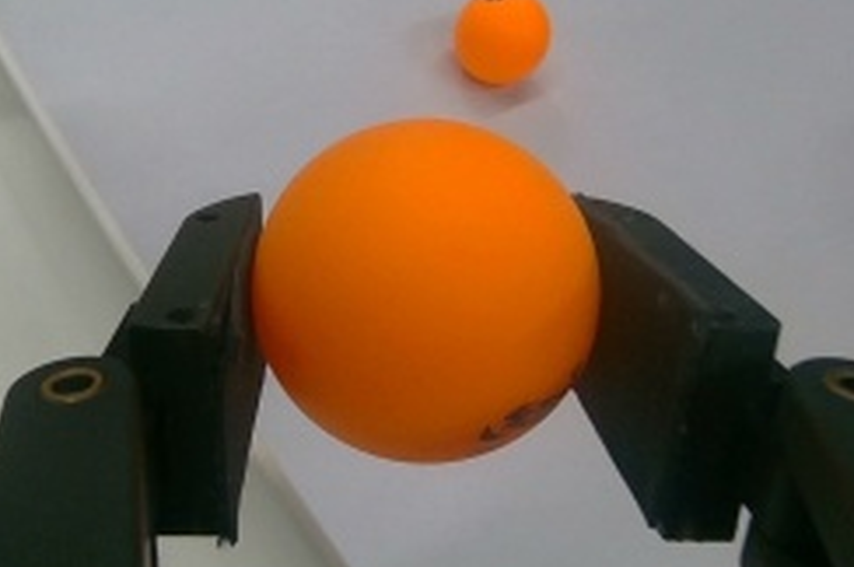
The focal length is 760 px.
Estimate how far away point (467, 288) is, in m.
0.08
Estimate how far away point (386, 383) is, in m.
0.08
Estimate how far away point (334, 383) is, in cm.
8.5
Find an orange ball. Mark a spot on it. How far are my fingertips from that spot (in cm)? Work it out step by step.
Where the fingertips would meet: at (403, 262), depth ≈ 11.2 cm
Orange ball: at (425, 267), depth ≈ 8.1 cm
Forward = object depth − fingertip depth = 8.1 − 11.2 = -3.1 cm
Right of the fingertips ≈ 0.0 cm
Down from the fingertips ≈ 0.0 cm
Total distance = √(forward² + right² + down²) = √((-3.1)² + 0.0² + 0.0²) = 3.1 cm
